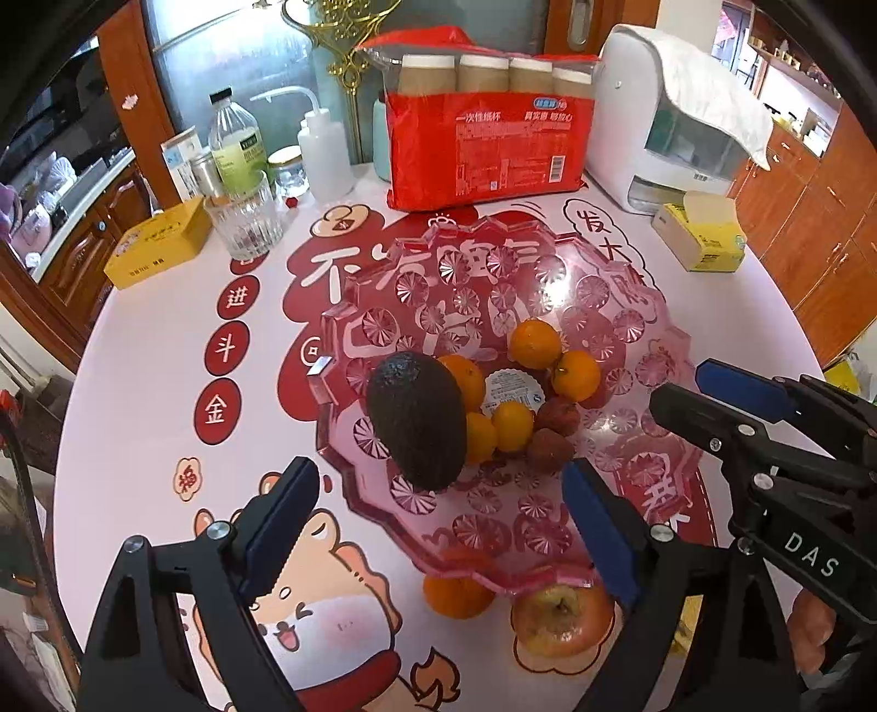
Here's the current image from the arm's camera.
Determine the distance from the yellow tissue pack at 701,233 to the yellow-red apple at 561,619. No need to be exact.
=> 468 millimeters
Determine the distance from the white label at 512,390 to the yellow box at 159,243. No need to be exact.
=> 481 millimeters
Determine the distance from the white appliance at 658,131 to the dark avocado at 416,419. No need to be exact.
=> 451 millimeters
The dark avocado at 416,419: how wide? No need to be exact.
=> 53 millimeters
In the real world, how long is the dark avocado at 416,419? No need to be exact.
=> 78 millimeters
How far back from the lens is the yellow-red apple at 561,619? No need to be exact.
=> 140 millimeters
